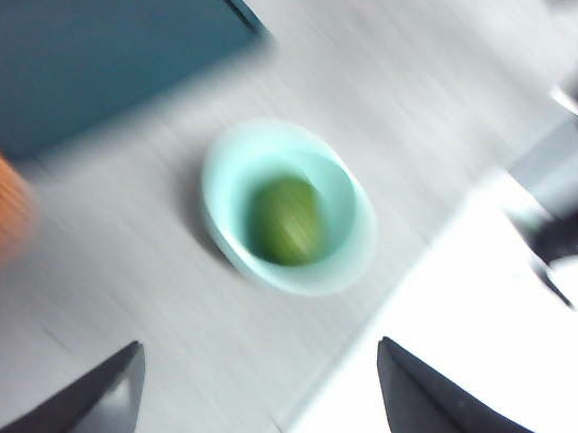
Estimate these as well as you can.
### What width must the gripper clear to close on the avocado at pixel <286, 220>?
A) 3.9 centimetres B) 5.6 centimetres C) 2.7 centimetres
B)

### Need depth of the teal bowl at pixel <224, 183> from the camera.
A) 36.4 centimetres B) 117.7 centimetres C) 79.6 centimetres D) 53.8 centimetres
A)

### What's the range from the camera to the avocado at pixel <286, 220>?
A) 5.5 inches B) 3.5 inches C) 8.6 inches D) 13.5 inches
D)

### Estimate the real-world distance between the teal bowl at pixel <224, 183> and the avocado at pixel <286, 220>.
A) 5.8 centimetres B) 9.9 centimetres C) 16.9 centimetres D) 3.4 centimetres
A)

